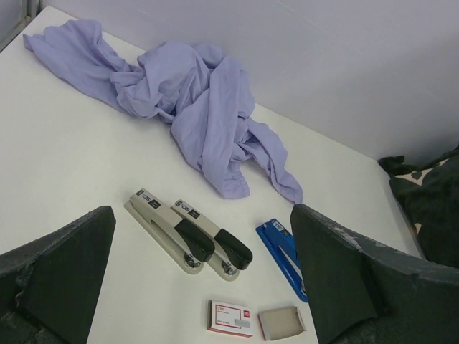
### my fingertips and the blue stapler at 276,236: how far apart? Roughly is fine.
42cm

